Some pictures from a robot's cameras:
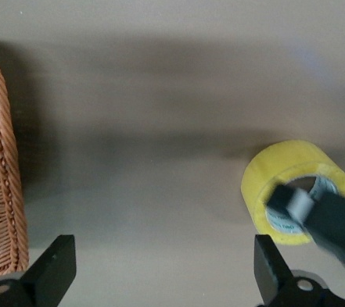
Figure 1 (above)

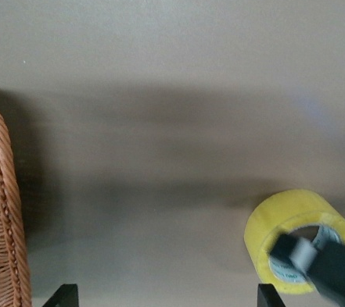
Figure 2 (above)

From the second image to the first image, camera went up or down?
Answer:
down
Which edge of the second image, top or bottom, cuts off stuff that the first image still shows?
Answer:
bottom
